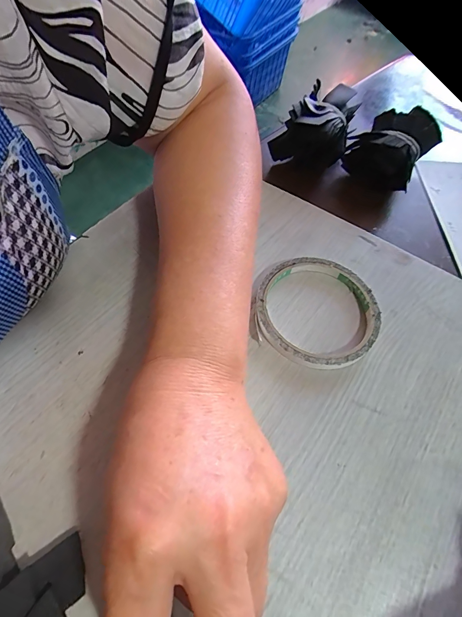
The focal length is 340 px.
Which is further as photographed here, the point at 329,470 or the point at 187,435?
the point at 329,470

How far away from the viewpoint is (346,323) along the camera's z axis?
245 mm

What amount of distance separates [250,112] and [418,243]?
0.598 feet

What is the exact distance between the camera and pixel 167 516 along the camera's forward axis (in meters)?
0.119

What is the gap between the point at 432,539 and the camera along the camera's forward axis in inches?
7.07

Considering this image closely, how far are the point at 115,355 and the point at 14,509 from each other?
3.78 inches

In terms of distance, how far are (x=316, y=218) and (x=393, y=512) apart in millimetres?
226

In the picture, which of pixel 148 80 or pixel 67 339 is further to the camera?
pixel 67 339

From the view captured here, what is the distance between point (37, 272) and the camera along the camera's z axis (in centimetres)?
20.7

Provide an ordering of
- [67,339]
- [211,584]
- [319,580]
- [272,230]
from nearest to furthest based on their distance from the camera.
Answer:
[211,584]
[319,580]
[67,339]
[272,230]

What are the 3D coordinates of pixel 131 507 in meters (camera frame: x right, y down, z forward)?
(-0.036, 0.071, 0.121)

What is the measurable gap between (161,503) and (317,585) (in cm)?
10.7

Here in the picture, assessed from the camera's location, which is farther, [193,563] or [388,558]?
[388,558]

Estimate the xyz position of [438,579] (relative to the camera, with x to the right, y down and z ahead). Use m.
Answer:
(0.105, 0.137, 0.171)

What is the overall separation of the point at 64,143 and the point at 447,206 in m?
0.343

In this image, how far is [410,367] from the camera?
0.231 m

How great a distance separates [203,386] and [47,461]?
10.5 centimetres

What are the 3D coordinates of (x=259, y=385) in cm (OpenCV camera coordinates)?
(1.9, 5.1, 22.0)

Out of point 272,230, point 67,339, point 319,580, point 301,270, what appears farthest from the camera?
point 272,230

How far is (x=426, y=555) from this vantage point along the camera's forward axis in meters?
0.176

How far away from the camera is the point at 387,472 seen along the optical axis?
0.196m

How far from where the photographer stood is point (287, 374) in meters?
0.224

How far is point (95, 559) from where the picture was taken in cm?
16.8
